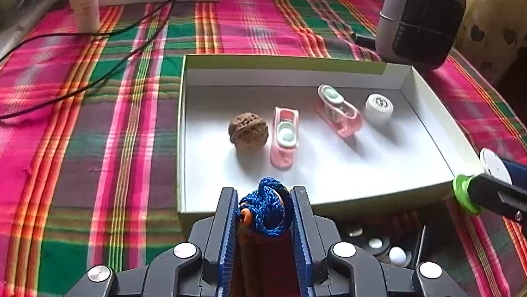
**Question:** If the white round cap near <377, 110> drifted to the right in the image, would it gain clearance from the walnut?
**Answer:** yes

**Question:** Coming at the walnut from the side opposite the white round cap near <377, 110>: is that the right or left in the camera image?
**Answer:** left

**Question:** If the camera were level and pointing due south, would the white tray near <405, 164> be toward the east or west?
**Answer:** west

